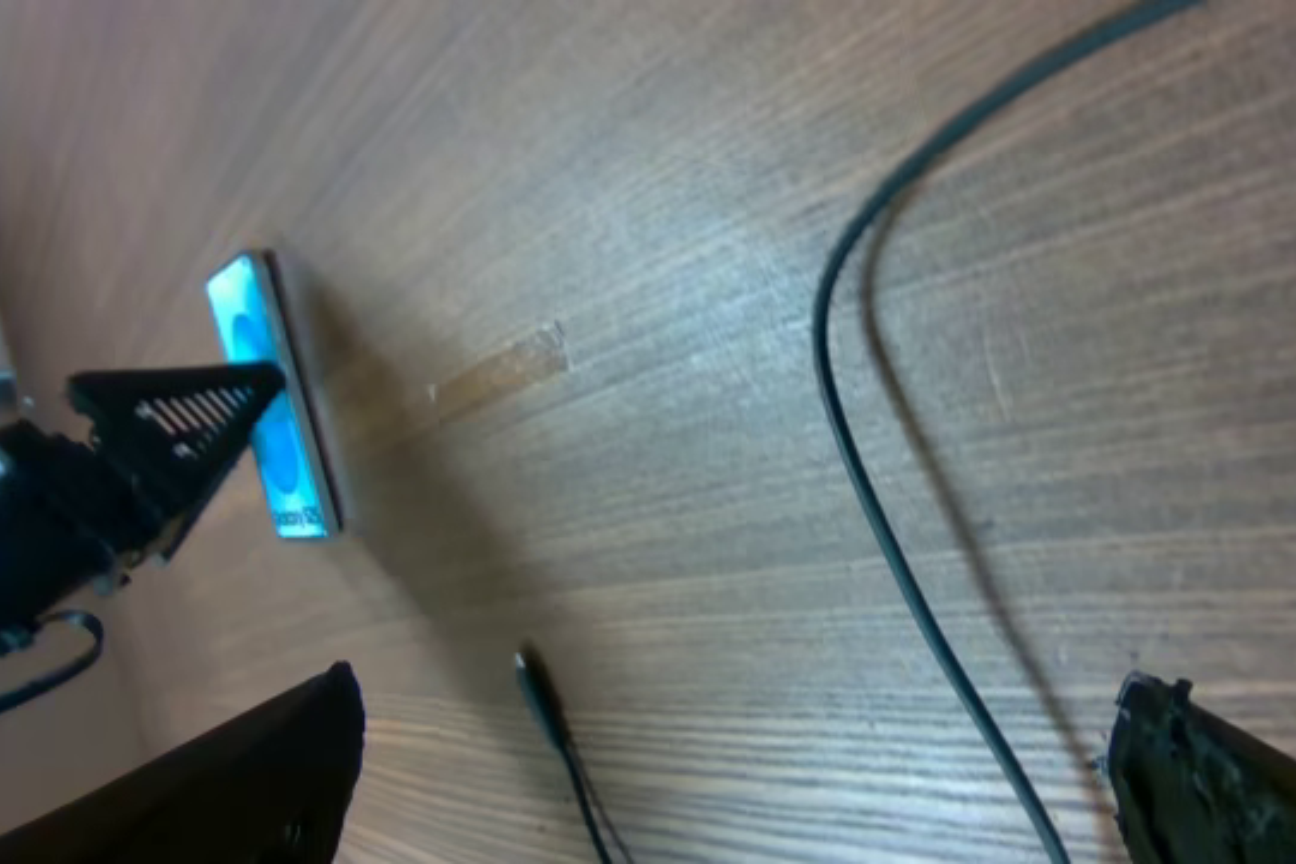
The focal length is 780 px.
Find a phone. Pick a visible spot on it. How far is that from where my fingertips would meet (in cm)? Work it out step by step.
Where the fingertips would meet: at (737, 716), depth ≈ 9.5 cm
Phone: at (243, 286), depth ≈ 38.2 cm
Forward = object depth - fingertip depth = 38.2 - 9.5 = 28.7 cm
Right of the fingertips ≈ -24.5 cm
Down from the fingertips ≈ -10.6 cm
Total distance = √(forward² + right² + down²) = √(28.7² + (-24.5)² + (-10.6)²) = 39.2 cm
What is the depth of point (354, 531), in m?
0.38
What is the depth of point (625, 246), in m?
0.23
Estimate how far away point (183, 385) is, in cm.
32.7
